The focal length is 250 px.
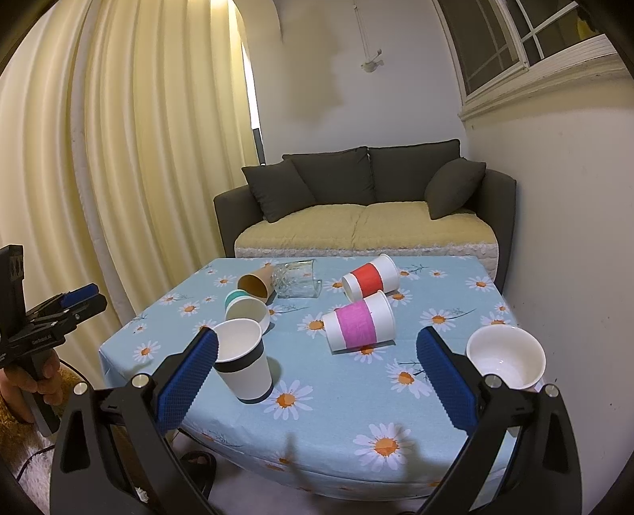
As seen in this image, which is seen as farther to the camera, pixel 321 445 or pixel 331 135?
pixel 331 135

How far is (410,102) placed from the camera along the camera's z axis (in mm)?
1215

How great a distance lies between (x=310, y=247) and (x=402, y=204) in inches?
21.67

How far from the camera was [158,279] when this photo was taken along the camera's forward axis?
978mm

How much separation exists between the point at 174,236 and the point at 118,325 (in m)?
0.52

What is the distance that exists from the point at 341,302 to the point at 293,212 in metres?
0.91

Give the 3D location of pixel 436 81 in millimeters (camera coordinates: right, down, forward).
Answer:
(737, -1099, 1093)

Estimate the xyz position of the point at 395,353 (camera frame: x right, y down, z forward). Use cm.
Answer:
(10.9, 13.2, 31.0)

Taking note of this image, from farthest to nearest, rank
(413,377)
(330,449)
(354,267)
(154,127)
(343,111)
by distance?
(343,111)
(154,127)
(354,267)
(413,377)
(330,449)

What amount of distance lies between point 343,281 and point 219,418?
31.3 centimetres

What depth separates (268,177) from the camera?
3.975 feet

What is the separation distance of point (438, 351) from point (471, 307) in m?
0.36

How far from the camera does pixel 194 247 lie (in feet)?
4.04

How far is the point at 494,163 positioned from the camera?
2.747 feet

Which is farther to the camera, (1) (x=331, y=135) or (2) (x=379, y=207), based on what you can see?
(1) (x=331, y=135)

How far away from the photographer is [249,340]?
10.37 inches

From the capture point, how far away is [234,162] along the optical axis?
1.53 metres

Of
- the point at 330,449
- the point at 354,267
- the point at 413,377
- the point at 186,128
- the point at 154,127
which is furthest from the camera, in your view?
the point at 186,128

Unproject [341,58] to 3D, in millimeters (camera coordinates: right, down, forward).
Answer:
(161, -1310, 1215)

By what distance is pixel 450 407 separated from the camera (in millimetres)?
68

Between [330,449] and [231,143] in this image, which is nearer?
[330,449]

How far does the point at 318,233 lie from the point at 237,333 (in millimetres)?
782

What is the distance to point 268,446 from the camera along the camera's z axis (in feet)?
0.68
